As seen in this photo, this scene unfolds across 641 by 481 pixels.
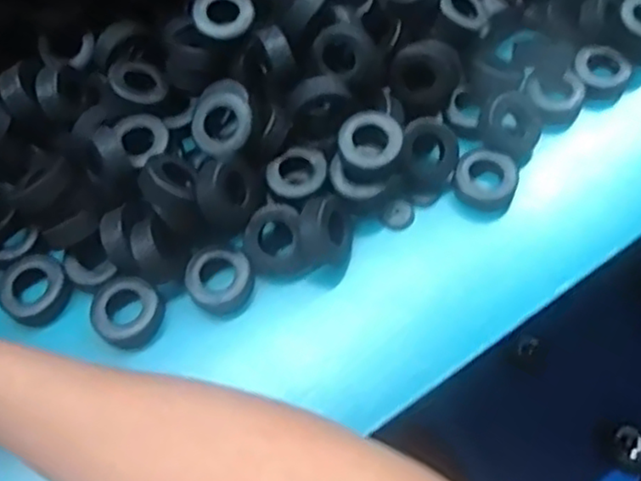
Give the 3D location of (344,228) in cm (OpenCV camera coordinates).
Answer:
(1.3, -1.0, 39.0)

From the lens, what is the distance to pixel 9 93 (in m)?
0.385

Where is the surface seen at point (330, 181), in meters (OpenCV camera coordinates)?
(0.006, -0.037, 0.394)

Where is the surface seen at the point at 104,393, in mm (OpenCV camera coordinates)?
(-94, 63, 307)

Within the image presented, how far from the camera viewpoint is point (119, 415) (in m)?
0.303

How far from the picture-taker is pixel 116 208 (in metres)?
0.382

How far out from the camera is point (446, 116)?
42.6cm

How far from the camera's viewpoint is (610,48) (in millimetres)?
444

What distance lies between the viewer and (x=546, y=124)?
433mm

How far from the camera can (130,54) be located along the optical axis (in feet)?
1.337

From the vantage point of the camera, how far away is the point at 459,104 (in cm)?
43.6

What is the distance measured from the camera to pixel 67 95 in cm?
39.1
